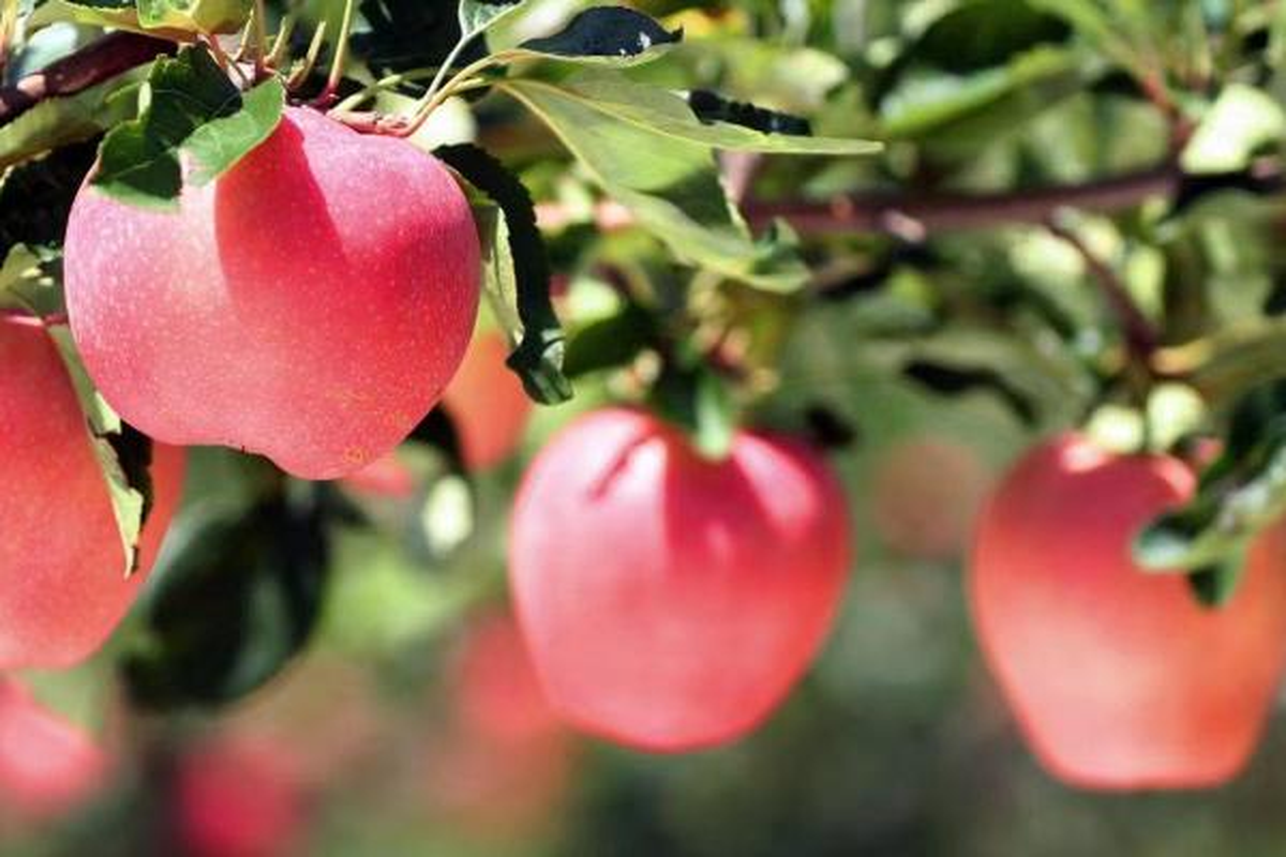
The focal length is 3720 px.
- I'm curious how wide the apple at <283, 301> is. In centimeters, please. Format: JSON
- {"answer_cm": 7.8}
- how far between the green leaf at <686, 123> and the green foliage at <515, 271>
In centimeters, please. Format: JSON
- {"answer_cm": 4.9}
